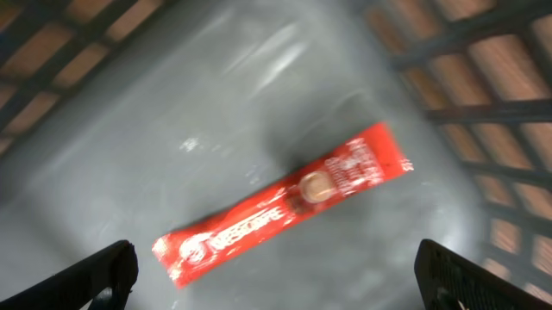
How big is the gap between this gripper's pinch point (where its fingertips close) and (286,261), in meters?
0.092

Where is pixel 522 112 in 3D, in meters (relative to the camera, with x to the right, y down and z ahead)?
(0.087, -0.015, 0.098)

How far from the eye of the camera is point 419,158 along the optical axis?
0.164 m

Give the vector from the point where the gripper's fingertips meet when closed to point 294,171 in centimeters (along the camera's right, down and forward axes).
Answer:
(1.2, -2.4, 7.4)

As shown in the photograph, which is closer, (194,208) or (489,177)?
(489,177)

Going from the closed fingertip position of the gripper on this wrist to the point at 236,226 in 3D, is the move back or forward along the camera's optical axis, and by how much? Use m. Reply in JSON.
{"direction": "forward", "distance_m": 0.080}

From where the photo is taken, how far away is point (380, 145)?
164 mm

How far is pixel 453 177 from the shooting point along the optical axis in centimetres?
16.3

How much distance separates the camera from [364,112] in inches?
6.32

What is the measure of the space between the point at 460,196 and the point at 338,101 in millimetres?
93

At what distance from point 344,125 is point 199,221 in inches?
4.20

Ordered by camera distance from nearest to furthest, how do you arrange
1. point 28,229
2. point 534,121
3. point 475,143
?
1. point 534,121
2. point 475,143
3. point 28,229

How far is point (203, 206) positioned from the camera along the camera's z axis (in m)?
0.174

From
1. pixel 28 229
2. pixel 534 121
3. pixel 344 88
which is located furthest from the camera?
pixel 28 229

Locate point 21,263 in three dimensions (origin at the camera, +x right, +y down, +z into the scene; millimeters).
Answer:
(-168, 71, 182)

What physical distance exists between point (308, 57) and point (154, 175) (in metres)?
0.115

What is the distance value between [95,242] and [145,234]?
0.034m

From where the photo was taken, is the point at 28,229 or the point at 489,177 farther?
the point at 28,229

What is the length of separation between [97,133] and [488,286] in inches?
7.52

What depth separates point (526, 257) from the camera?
0.459 feet

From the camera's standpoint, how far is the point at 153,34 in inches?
5.96

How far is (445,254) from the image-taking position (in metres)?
0.079

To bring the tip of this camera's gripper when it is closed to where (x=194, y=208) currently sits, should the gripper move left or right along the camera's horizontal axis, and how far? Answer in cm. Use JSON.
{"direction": "left", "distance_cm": 5.0}

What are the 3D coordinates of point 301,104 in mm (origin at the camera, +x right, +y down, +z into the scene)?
(14, -29, 161)

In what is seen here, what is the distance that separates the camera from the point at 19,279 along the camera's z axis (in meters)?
0.185

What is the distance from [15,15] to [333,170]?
0.154 meters
